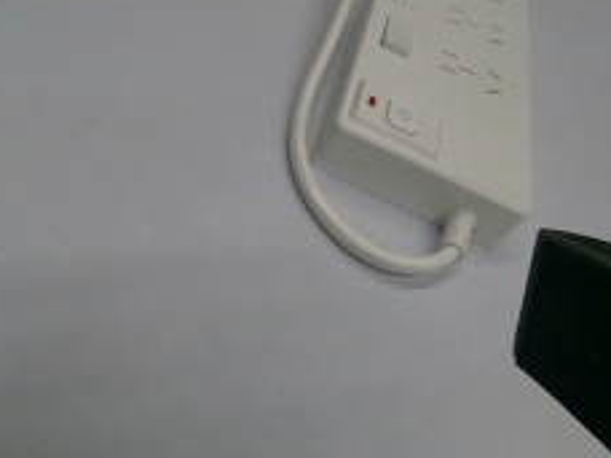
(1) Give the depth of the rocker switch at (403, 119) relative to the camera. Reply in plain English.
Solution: Roughly 24.4 centimetres.
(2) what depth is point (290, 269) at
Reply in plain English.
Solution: It's roughly 20.9 centimetres from the lens.
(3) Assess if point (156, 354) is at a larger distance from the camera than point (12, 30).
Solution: No.
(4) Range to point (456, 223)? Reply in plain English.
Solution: 24.2 centimetres or so.
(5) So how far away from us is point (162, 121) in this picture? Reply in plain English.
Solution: Somewhere near 22.4 centimetres.
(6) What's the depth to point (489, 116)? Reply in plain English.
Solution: Somewhere near 27.2 centimetres.
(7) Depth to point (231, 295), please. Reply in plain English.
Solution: Roughly 19.2 centimetres.
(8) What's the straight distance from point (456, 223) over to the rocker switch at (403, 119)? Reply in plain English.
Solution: Close to 4.7 centimetres.
